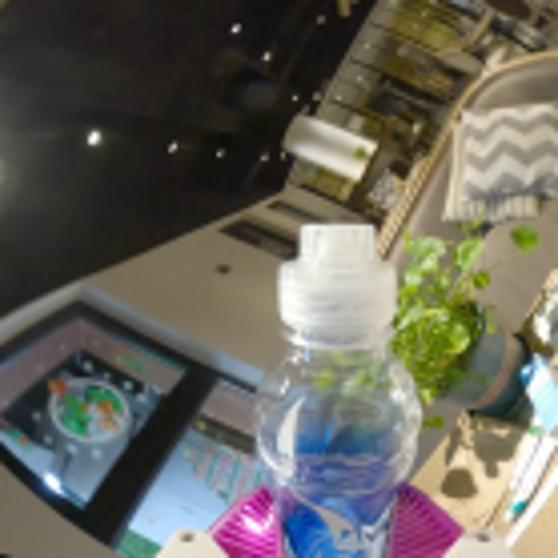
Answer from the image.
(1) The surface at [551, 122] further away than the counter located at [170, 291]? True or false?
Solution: False
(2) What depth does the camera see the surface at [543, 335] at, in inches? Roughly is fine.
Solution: It's 15in away.
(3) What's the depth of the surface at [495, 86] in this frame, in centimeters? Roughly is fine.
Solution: Its depth is about 105cm.
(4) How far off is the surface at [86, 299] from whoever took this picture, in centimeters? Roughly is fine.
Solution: The surface at [86, 299] sits about 199cm away.
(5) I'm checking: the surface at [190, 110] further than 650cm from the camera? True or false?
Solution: False
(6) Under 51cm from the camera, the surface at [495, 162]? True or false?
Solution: False
